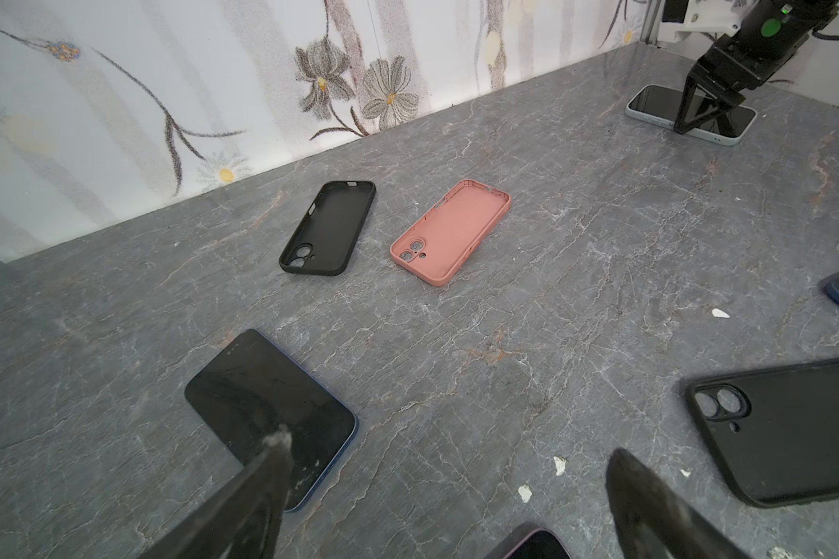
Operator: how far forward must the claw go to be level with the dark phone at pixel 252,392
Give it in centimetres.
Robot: Approximately 13.4 centimetres.
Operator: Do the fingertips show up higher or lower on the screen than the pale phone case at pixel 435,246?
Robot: In the picture, the fingertips appear lower than the pale phone case at pixel 435,246.
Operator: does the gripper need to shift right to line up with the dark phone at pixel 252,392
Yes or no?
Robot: no
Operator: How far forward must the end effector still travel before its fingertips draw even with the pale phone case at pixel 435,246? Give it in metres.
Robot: It's 0.263 metres.
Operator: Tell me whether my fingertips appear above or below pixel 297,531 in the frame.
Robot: In the frame, the fingertips are above pixel 297,531.
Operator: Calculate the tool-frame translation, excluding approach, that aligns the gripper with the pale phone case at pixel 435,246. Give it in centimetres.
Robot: The gripper should go 0.9 centimetres left and 3.8 centimetres down.
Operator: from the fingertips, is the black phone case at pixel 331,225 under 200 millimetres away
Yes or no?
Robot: no
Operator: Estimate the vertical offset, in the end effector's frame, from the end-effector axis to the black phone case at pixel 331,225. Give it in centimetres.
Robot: Go 2.9 centimetres down.
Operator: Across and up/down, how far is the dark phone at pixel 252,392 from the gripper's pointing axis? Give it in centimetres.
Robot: The sideways and vertical offset from the gripper's axis to the dark phone at pixel 252,392 is 15.7 centimetres left and 10.6 centimetres down.
